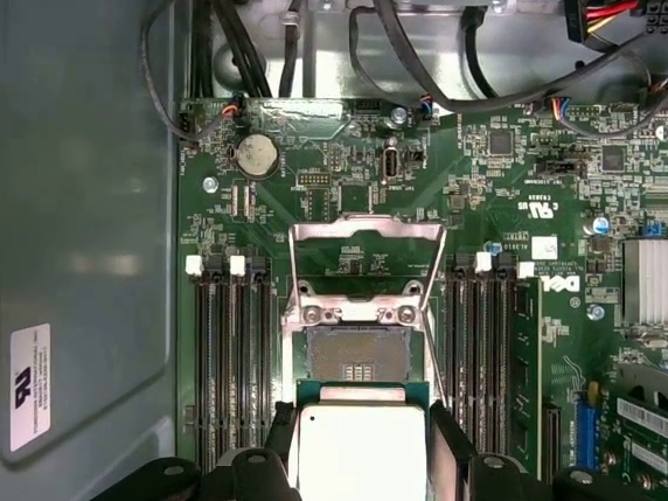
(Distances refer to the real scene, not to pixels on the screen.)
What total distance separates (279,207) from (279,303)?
0.157 feet

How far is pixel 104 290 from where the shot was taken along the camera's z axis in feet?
0.524

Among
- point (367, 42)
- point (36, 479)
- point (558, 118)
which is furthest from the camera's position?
point (367, 42)

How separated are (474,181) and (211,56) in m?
0.154

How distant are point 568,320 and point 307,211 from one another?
0.143 metres

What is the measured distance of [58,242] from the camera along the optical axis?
0.429ft

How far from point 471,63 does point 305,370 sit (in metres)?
0.178

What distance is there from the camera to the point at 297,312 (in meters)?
0.227

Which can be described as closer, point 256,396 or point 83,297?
point 83,297

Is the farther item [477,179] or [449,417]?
[477,179]

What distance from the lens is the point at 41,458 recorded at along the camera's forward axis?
124 millimetres

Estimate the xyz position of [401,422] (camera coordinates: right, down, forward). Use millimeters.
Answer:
(21, 54, 145)

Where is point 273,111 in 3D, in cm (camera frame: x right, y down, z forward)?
(-3.0, -7.0, 23.4)

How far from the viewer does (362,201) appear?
233mm

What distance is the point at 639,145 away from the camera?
235 millimetres

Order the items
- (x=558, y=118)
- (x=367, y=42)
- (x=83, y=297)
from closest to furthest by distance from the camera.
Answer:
1. (x=83, y=297)
2. (x=558, y=118)
3. (x=367, y=42)

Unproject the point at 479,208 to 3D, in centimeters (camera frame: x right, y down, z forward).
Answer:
(7.3, -2.1, 23.4)

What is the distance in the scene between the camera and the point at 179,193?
233mm

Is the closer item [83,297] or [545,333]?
[83,297]

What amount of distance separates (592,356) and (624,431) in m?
0.042

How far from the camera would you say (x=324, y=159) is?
0.765ft

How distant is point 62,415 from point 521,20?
27.7 cm

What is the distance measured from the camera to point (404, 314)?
0.738 ft
